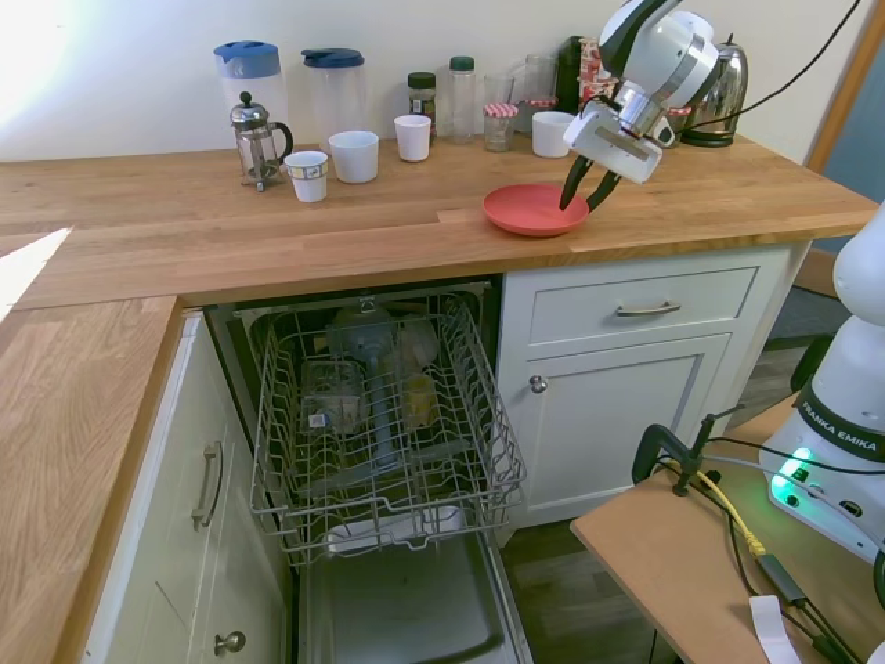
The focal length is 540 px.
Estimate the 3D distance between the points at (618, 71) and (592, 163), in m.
0.169
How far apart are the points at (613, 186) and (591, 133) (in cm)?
12.8
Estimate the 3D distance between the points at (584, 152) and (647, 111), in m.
0.115
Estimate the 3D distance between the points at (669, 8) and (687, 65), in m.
0.092
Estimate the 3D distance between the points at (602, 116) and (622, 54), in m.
0.119
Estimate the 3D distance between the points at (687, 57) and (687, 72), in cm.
2.0
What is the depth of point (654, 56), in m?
0.766
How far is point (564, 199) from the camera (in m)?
0.979
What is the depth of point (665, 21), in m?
0.759
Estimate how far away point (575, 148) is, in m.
0.906
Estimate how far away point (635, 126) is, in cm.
89.3
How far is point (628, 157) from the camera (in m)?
0.951
